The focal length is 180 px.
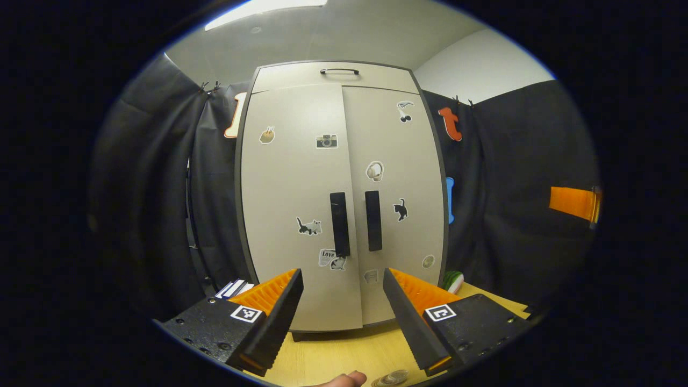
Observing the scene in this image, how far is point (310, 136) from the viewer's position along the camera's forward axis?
0.339m

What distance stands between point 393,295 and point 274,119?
0.414 m

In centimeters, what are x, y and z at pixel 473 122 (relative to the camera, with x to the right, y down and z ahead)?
(93.2, -60.4, 85.3)

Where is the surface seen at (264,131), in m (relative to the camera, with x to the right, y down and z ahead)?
(-0.177, -0.167, 0.333)

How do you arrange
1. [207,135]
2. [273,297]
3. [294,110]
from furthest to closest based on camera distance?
[207,135], [294,110], [273,297]

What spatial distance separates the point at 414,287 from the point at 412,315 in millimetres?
40

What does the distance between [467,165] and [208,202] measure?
4.713 feet

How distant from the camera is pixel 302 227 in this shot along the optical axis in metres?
0.337

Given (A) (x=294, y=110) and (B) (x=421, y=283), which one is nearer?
(B) (x=421, y=283)

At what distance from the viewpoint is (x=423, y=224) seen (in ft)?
1.260

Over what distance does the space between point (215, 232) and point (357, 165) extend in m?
0.718

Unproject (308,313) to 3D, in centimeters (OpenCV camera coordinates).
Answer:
(-9.0, 34.6, 34.3)

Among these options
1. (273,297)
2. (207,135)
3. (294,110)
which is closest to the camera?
(273,297)

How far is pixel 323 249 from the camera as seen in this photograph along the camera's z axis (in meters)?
0.343

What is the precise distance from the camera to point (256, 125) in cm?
33.2

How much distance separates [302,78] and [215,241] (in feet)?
2.687

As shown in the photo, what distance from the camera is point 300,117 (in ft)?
1.110

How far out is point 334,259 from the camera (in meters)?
0.347

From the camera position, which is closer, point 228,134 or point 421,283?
point 421,283

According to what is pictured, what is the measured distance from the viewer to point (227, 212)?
64.5 centimetres

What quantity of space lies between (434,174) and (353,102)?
0.954ft

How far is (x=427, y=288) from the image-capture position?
3.90 inches

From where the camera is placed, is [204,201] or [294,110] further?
[204,201]
